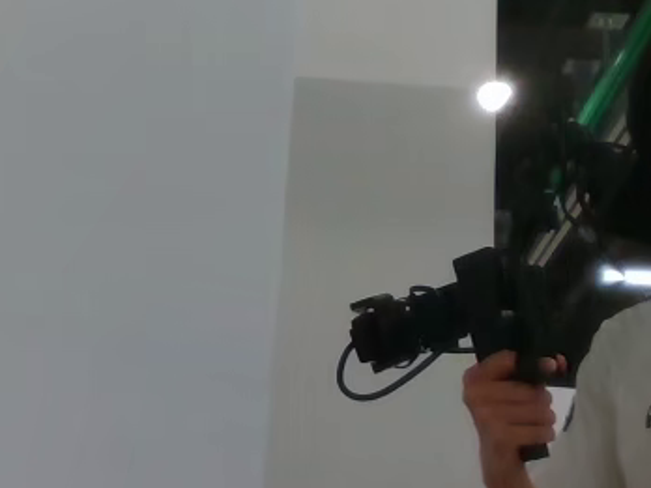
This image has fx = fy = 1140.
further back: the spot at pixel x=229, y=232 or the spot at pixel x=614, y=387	the spot at pixel x=614, y=387
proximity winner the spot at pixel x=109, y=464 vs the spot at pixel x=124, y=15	the spot at pixel x=109, y=464
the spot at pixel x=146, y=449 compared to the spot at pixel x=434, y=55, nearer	the spot at pixel x=146, y=449
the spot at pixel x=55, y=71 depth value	92.0 centimeters
